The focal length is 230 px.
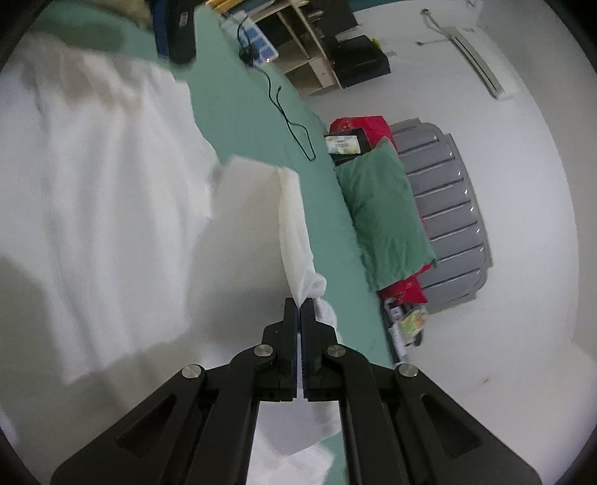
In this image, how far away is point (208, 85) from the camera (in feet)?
0.881

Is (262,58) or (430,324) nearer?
(262,58)

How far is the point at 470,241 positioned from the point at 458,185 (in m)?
0.437

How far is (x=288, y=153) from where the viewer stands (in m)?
0.512

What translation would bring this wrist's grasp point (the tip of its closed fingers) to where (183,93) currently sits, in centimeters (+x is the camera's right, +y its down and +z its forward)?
(-13.3, -21.5, 6.8)

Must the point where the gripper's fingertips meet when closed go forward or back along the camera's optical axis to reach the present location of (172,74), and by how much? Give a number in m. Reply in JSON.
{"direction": "forward", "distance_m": 0.069}

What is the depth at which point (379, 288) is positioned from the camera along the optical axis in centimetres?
102.0

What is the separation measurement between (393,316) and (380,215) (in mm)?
561

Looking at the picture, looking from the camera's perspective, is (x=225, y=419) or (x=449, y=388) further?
(x=449, y=388)

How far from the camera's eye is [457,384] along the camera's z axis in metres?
1.546

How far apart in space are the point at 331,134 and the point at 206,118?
1.066 meters

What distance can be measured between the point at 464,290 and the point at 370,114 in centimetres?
161.4

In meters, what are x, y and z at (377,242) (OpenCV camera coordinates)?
(0.367, -0.024, 1.023)

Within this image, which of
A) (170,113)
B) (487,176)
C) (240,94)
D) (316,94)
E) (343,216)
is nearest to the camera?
(170,113)

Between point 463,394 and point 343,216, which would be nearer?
point 343,216

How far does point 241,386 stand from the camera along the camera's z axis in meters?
0.062

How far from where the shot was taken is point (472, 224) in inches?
54.27

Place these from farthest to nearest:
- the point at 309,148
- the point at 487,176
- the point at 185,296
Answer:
the point at 487,176 > the point at 309,148 > the point at 185,296

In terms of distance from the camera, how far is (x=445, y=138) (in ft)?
4.546

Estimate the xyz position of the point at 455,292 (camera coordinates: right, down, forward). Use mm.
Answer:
(1235, 349, 1472)

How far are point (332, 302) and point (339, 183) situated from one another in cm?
77.7

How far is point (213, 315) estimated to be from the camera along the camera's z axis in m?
0.155

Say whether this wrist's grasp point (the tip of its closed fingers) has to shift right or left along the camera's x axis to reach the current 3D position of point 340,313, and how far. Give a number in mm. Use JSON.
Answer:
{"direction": "right", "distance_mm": 99}

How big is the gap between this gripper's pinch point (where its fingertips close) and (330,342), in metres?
0.043

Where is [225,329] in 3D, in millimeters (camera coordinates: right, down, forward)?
(-53, 60, 155)

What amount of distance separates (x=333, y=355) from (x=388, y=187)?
3.641 ft

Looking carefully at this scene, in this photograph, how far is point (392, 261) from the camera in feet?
3.298
